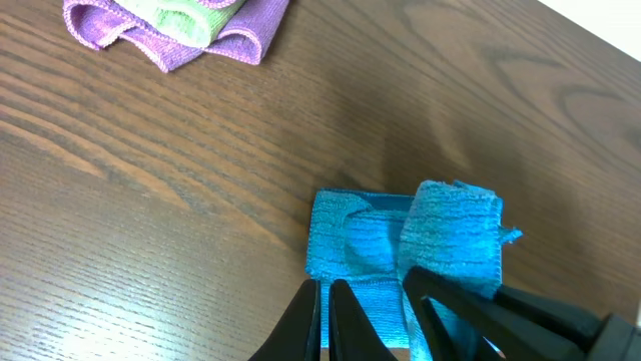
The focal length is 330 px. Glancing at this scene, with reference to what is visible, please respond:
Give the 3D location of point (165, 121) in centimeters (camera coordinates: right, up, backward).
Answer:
(-11.5, 4.3, -23.5)

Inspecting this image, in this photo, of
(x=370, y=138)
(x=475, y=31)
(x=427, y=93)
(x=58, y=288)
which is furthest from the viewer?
(x=475, y=31)

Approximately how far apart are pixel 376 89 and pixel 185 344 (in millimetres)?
245

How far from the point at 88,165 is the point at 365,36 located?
24.2 cm

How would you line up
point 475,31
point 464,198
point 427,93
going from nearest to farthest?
point 464,198 < point 427,93 < point 475,31

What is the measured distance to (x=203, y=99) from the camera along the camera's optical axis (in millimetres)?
245

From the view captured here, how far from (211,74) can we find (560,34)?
0.376 metres

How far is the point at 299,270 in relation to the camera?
0.797 feet

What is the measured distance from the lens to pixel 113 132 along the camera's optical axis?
0.225 metres

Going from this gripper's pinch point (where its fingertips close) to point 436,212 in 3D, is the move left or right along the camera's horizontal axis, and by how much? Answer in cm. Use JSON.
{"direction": "right", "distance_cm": 5.9}

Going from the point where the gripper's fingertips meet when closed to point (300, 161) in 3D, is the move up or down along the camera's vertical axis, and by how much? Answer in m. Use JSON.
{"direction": "up", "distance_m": 0.049}

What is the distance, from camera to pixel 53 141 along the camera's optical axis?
214 millimetres

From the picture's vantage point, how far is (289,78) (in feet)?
0.873

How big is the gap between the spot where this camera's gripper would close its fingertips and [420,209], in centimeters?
9.7

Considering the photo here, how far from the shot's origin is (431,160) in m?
0.288

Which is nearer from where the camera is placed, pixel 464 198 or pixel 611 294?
pixel 464 198

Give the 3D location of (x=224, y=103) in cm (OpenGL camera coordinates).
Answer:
(-7.6, 5.9, -24.9)

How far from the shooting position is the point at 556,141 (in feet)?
1.085

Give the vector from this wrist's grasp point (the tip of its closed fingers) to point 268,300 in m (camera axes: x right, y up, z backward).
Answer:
(-0.038, -0.052, -0.139)

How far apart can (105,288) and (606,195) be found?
45.9 centimetres

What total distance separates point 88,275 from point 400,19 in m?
0.324

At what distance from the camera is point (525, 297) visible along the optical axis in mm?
152

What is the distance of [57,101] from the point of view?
21.9 centimetres

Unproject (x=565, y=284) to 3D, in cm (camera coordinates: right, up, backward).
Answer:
(22.9, -9.8, -30.5)

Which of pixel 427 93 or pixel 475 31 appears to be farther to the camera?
pixel 475 31

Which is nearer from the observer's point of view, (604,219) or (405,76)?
(405,76)

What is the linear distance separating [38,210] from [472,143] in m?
0.340
